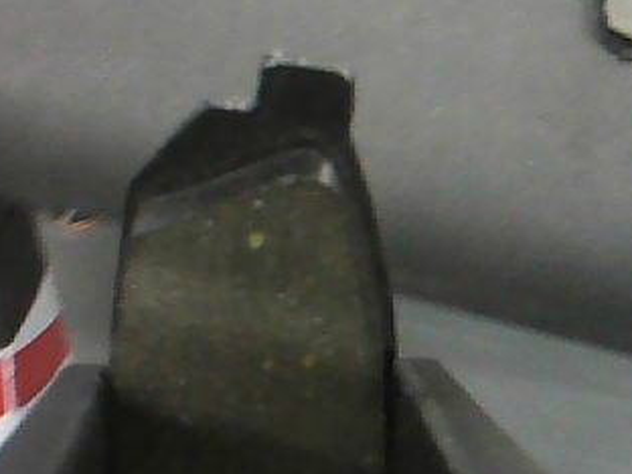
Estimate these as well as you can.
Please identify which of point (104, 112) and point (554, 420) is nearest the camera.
point (104, 112)
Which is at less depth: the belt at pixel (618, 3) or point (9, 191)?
point (9, 191)
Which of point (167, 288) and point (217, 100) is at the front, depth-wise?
point (167, 288)
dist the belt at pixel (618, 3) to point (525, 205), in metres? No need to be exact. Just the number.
0.22
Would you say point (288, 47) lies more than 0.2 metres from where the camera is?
Yes
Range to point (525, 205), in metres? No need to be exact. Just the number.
0.60
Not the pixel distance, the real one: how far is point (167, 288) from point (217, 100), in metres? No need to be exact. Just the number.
0.45
